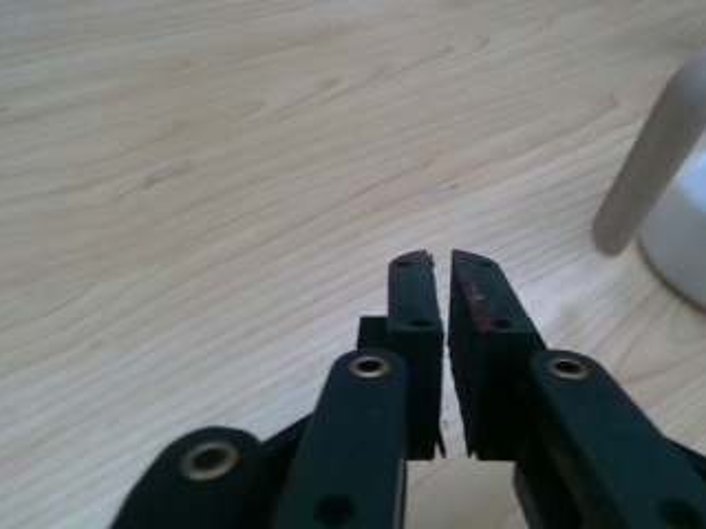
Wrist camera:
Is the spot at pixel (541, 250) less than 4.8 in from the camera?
no
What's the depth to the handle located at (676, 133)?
~4.9 in
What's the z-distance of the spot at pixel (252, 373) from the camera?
~6.2 in
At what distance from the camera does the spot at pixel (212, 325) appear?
~6.8 in
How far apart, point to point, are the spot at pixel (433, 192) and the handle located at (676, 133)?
~4.2 in
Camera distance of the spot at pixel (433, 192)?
~8.5 in
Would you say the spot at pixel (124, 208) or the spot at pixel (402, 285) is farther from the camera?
the spot at pixel (124, 208)
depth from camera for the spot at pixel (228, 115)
~10.3 in
